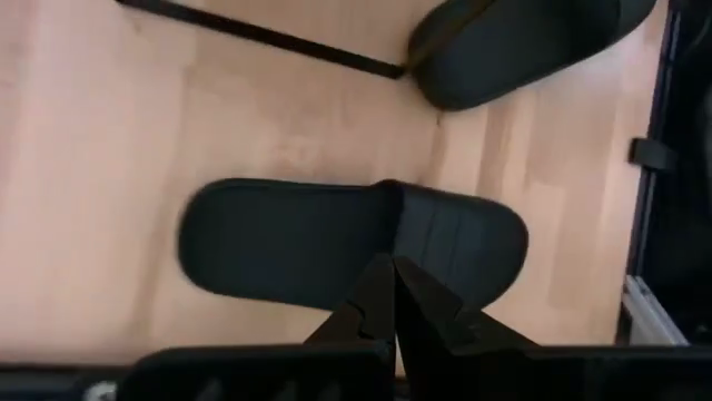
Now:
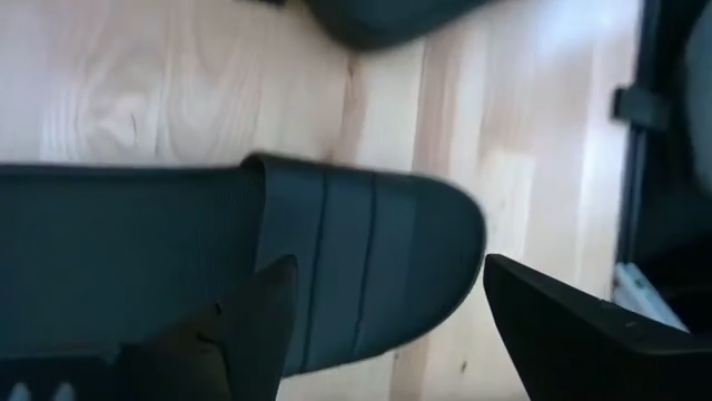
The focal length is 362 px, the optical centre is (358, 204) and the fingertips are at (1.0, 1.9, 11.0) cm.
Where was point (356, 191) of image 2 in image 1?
[449, 206]
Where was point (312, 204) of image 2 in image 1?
[424, 213]
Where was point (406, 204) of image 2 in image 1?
[479, 217]
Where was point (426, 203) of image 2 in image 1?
[489, 217]
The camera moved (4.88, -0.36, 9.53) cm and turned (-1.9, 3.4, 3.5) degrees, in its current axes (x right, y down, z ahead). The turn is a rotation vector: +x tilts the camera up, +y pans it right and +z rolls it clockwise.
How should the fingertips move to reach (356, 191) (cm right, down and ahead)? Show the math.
Match in image 1: (449, 206)
Lens distortion: small
Corrected for the turn = (449, 206) rotated by (1.9, -3.4, -3.5) degrees = (426, 189)
Disparity in x = 426 - 356 = 70 px
Pixels from centre = 426 - 358 = 68 px
Depth = (focal length * move right - pixels from centre * move ahead) / disparity = (362 * 4.88 - 68 * 9.53) / 70 = (1766.56 - 648.04) / 70 = 1118.52 / 70 = 16.0 cm
Right of the camera = (x - centre x) * depth / focal length = (356 - 358) * 16.0 / 362 = -0.1 cm
Down from the camera = (y - centre y) * depth / focal length = (191 - 204) * 16.0 / 362 = -0.6 cm
Offset = (right, down, depth) - fingertips = (-0.1, -0.6, 16.0) - (1.0, 1.9, 11.0) = (-1.1, -2.5, 5.0) cm
Between the fingers? no
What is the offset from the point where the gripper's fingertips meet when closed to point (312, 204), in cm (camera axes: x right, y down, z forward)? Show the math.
Match in image 1: (424, 213)
Lens distortion: small
Corrected for the turn = (424, 213) rotated by (1.9, -3.4, -3.5) degrees = (402, 198)
Disparity in x = 402 - 312 = 90 px
Pixels from centre = 402 - 358 = 44 px
Depth = (focal length * move right - pixels from centre * move ahead) / disparity = (362 * 4.88 - 44 * 9.53) / 90 = (1766.56 - 419.32) / 90 = 1347.24 / 90 = 15.0 cm
Right of the camera = (x - centre x) * depth / focal length = (312 - 358) * 15.0 / 362 = -1.9 cm
Down from the camera = (y - centre y) * depth / focal length = (204 - 204) * 15.0 / 362 = 0.0 cm
Offset = (right, down, depth) - fingertips = (-1.9, 0.0, 15.0) - (1.0, 1.9, 11.0) = (-2.9, -1.9, 4.0) cm
Between the fingers? no
